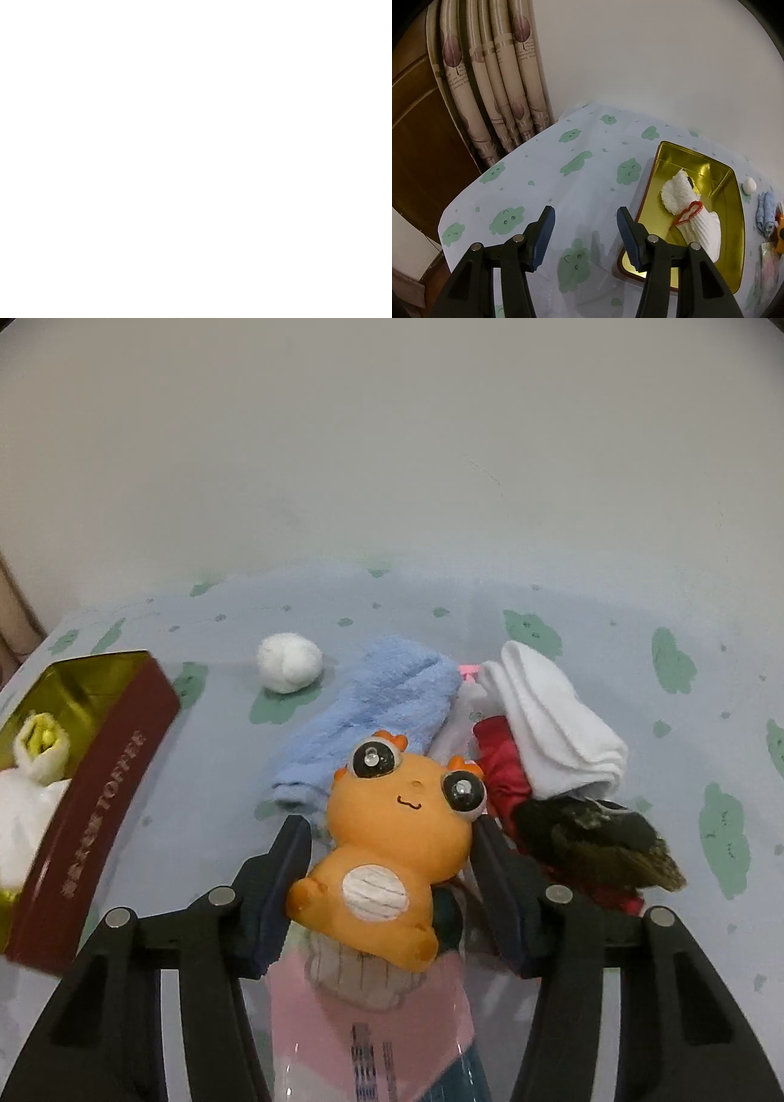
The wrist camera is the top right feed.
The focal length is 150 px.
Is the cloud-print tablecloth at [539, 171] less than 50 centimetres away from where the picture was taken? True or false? true
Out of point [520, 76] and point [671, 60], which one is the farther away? point [520, 76]
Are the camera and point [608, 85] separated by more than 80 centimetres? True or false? false
